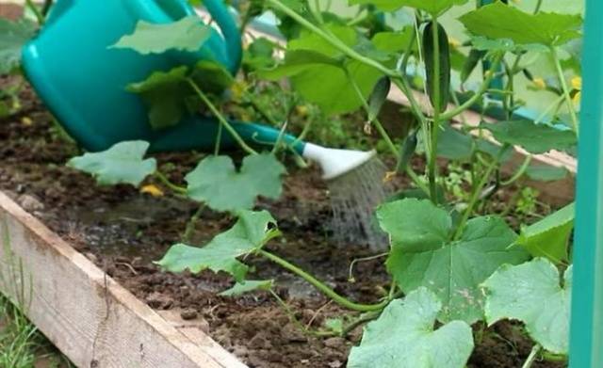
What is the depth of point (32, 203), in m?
2.41
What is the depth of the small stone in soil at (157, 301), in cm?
196.0
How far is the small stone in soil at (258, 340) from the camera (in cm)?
182.2
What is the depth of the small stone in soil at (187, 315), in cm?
190.6
